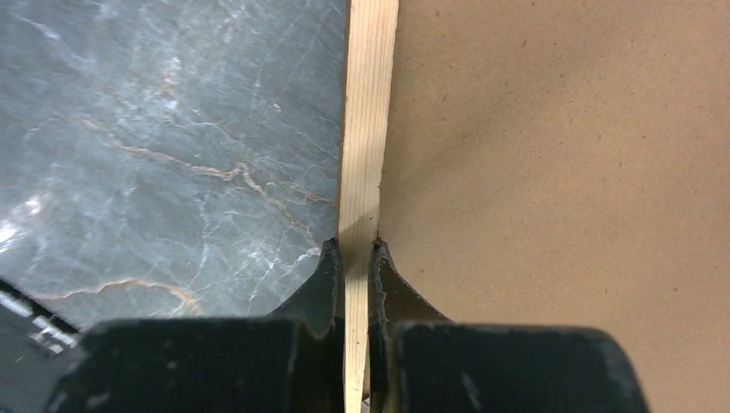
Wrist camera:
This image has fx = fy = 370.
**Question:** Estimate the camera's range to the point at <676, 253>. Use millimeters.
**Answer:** Its depth is about 185 mm.

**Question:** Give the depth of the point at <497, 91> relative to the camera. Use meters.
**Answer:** Close to 0.148 m.

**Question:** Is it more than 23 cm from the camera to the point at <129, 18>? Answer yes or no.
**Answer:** No.

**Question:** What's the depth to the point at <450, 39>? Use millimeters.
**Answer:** The depth is 139 mm.

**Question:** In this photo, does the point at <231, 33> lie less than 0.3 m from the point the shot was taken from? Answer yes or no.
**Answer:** Yes.

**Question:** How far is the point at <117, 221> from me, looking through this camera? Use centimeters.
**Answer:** About 15.5 cm from the camera.

